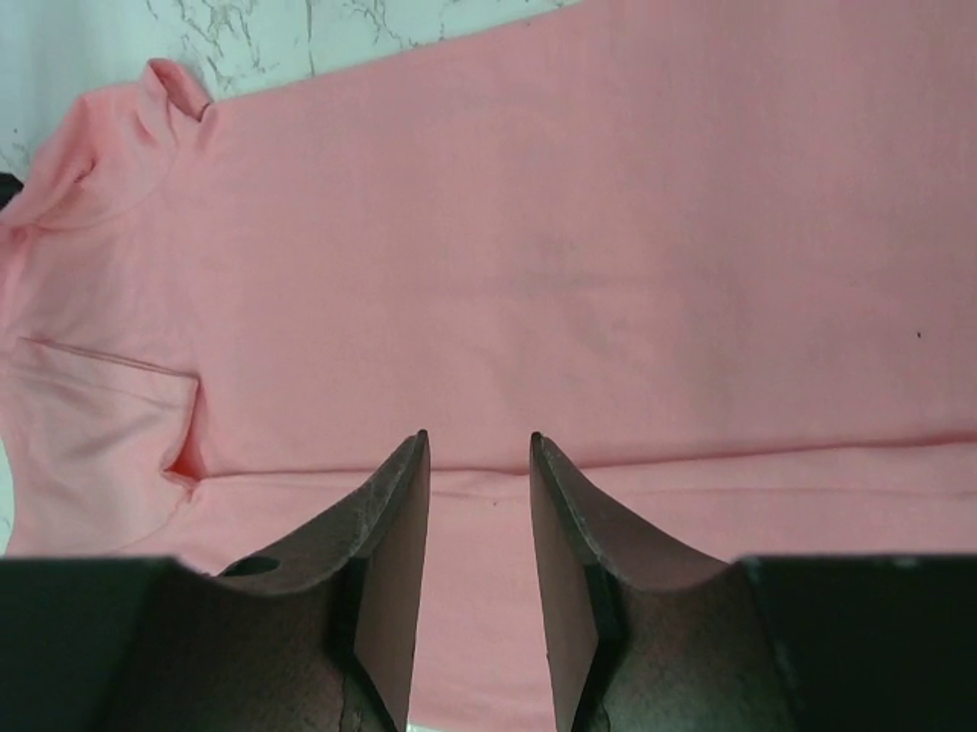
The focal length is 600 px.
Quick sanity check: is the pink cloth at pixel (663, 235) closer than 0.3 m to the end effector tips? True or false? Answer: true
